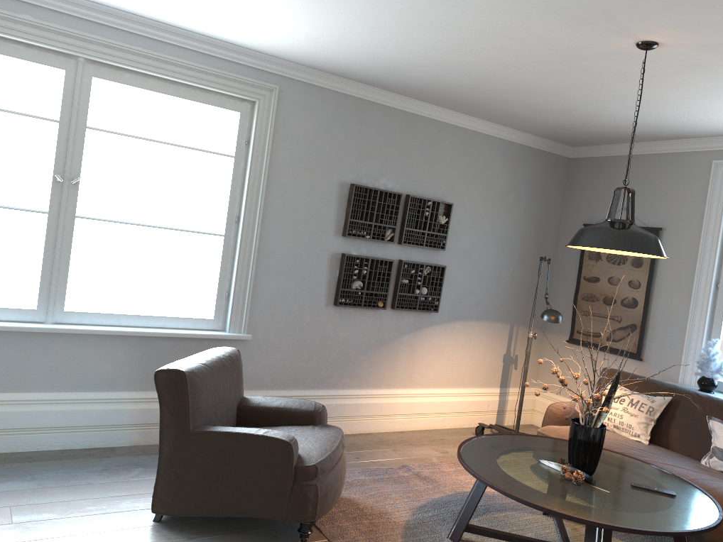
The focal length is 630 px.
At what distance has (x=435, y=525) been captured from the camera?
356 centimetres

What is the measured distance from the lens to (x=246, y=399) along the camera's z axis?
3.80 meters

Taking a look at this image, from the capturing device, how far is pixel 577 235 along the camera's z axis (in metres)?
3.24

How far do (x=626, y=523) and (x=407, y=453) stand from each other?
224 centimetres

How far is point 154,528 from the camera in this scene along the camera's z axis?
3.11 m

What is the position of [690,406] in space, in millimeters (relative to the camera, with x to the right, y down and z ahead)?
(2267, 937, 4348)

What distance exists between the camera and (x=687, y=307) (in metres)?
5.06

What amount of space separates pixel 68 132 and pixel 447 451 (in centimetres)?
355

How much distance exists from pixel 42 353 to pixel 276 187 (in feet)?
6.16

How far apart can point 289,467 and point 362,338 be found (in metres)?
2.15

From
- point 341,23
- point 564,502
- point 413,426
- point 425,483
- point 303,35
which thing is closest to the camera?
point 564,502

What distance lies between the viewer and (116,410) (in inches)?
161

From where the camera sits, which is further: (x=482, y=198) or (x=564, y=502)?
(x=482, y=198)

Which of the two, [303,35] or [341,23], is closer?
[341,23]

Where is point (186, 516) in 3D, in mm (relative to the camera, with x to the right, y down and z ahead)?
(-909, 1278, 3279)

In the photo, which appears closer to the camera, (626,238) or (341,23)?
(626,238)

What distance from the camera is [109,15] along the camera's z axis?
3829 millimetres

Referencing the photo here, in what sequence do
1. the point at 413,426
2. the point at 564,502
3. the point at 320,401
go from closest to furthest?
the point at 564,502 < the point at 320,401 < the point at 413,426

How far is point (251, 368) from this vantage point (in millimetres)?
4614

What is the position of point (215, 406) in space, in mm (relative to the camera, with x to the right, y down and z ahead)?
(-778, 721, 3362)

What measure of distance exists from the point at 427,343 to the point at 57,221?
10.1ft

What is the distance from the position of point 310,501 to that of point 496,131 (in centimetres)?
376

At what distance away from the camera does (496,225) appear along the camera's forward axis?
18.9 ft
